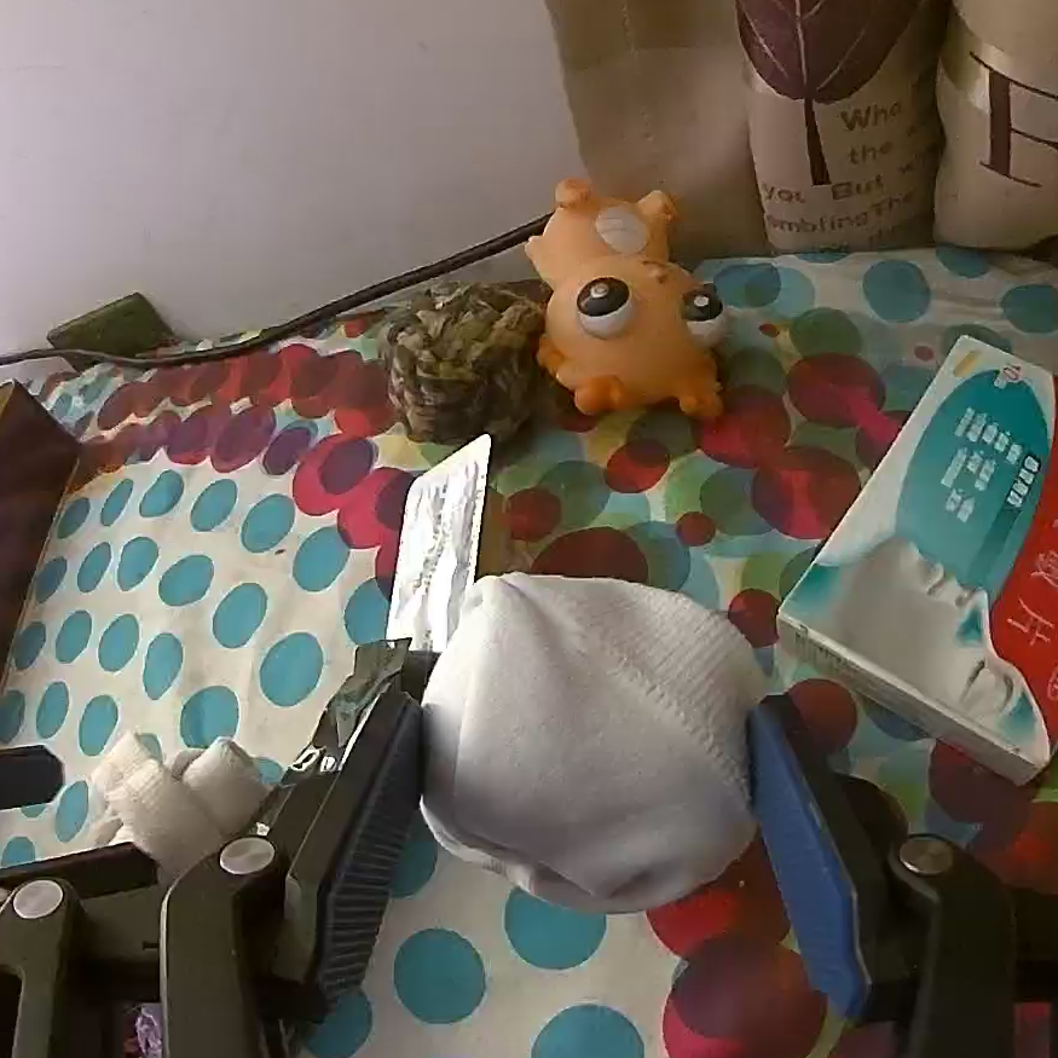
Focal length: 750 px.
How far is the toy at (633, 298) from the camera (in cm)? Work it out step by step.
Real span ≈ 4.9 cm
Edges: (550, 296), (720, 301)
Apparent span = √((720 - 550)² + (301 - 296)²) = 170 px
Depth = focal length × real span / apparent span = 750 × 4.9 / 170 = 21.6 cm
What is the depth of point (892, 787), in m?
0.150
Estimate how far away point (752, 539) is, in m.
0.194
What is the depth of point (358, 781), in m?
0.090
